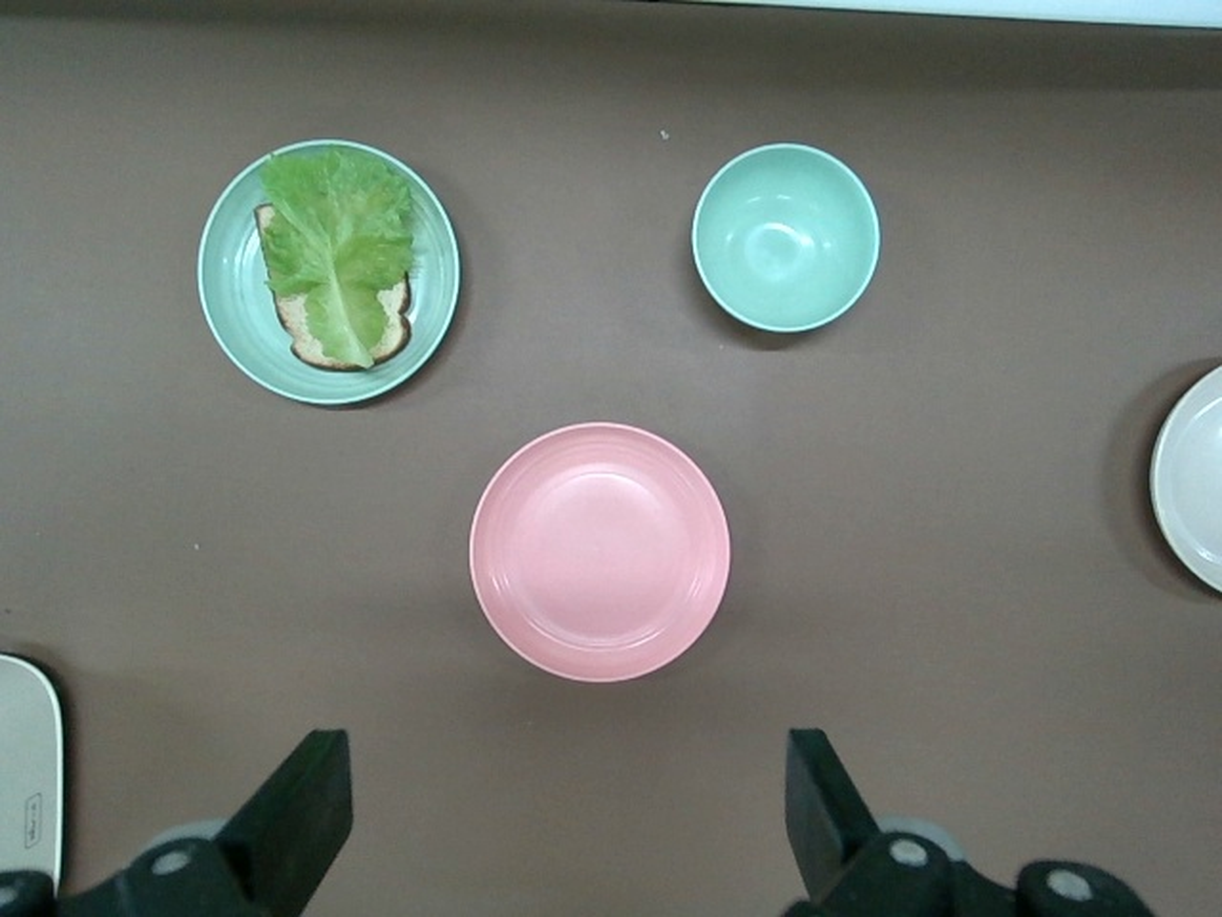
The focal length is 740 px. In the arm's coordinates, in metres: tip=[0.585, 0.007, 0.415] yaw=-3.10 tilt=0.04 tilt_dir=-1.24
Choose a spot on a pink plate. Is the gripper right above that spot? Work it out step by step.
Pink plate: at (600, 551)
Going straight down, the gripper lands at: (610, 517)
Offset right in the picture ≈ -0.009 m
Offset up in the picture ≈ -0.026 m
Picture right, in the arm's axes = (cos(yaw), sin(yaw)) = (cos(-3.10), sin(-3.10)) = (-0.999, -0.042)
Picture up, in the arm's axes = (-sin(yaw), cos(yaw)) = (0.042, -0.999)
Move = offset right × picture right + offset up × picture up = -0.009 × (-0.999, -0.042) + (-0.026) × (0.042, -0.999) = (0.008, 0.026) m
Target = tip + move = (0.585, 0.007) + (0.008, 0.026) = (0.593, 0.033) m
Length of the move = √(0.008² + 0.026²) = 0.027 m
Lined up (within 0.02 m)? 0.027 ≥ 0.02, so no
